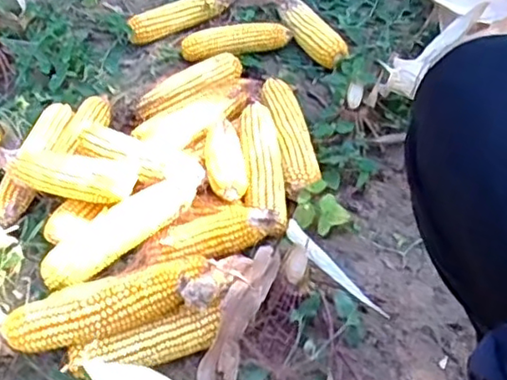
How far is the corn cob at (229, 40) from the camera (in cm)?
104.0
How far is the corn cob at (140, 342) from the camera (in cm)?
65.2
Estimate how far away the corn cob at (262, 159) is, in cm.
81.3
